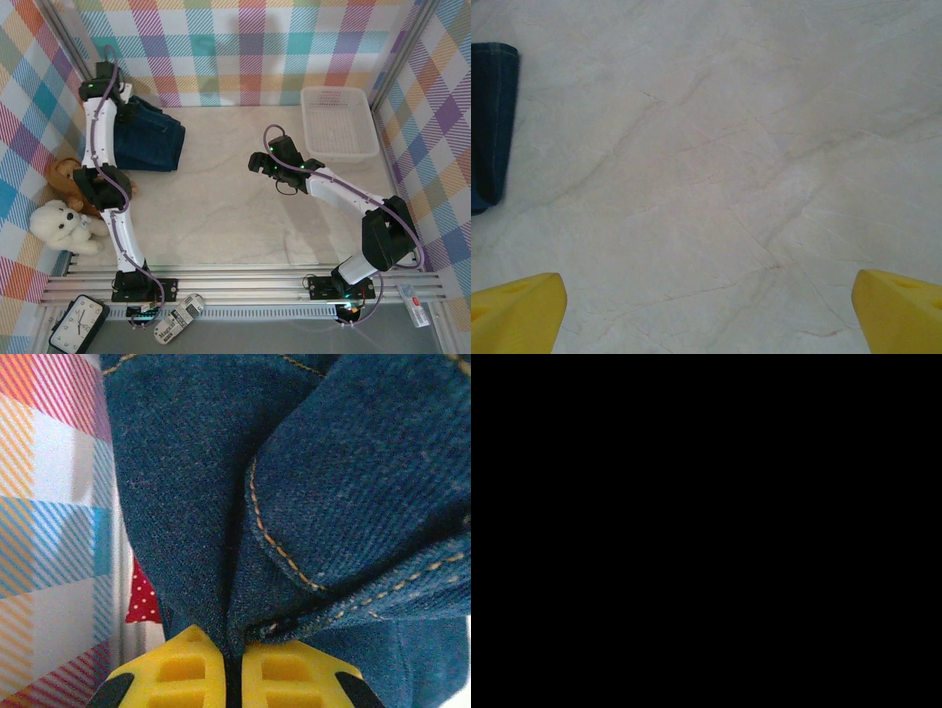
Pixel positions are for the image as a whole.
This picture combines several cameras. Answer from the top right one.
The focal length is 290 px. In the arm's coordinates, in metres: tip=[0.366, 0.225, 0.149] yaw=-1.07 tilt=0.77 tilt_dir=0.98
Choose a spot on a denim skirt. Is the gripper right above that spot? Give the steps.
Denim skirt: at (488, 125)
Going straight down, the gripper lands at: (781, 260)
Gap right in the picture ≈ -0.346 m
Gap up in the picture ≈ 0.157 m
Picture right, in the arm's axes = (cos(yaw), sin(yaw)) = (cos(-1.07), sin(-1.07)) = (0.480, -0.877)
Picture up, in the arm's axes = (-sin(yaw), cos(yaw)) = (0.877, 0.480)
Move = gap right · picture right + gap up · picture up = -0.346 · (0.480, -0.877) + 0.157 · (0.877, 0.480) = (-0.028, 0.379) m
Goal = tip + move = (0.366, 0.225) + (-0.028, 0.379) = (0.338, 0.604) m
Distance to move = √((-0.028)² + 0.379²) = 0.380 m
Lined up (within 0.02 m)? 0.380 ≥ 0.02, so no
